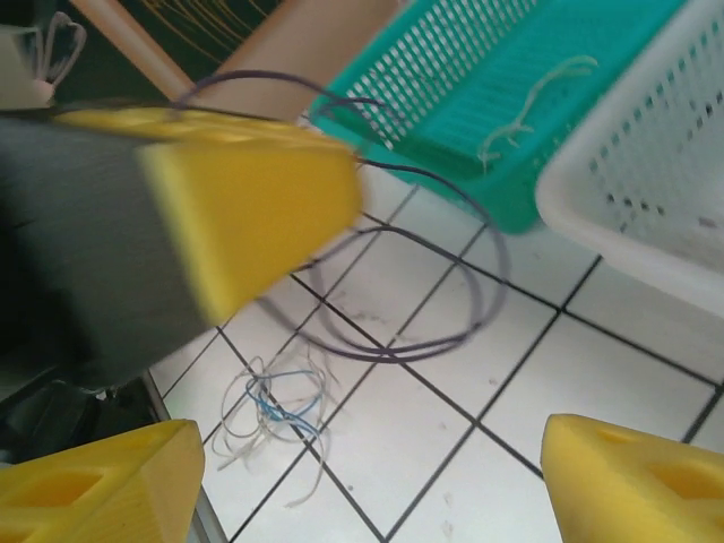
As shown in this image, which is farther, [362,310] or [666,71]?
[362,310]

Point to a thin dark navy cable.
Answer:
[396,355]

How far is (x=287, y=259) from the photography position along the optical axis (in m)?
0.088

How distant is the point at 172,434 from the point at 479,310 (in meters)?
0.298

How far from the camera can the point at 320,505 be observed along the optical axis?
1.088ft

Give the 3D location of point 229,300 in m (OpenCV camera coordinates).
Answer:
(-0.025, 0.005, 0.084)

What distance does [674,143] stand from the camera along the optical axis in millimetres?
291

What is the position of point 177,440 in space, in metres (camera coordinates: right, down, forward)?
(-0.034, 0.031, 0.083)

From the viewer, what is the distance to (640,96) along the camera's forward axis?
257 mm

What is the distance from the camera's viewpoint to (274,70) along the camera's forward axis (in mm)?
717

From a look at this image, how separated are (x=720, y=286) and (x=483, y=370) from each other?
16.7 cm

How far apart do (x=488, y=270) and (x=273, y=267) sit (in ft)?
1.000

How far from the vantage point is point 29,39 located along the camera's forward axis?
53.5 centimetres

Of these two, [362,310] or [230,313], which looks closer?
[230,313]

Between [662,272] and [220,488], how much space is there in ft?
1.221

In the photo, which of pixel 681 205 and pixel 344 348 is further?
pixel 344 348

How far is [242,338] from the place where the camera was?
481mm

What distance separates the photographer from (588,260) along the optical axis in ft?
1.067
